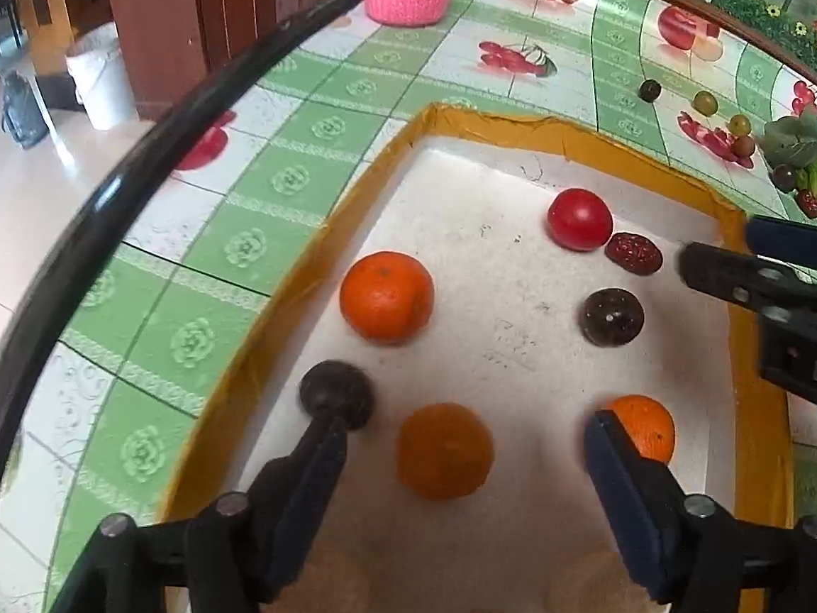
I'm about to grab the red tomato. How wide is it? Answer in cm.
3.3 cm.
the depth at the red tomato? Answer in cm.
19.5 cm.
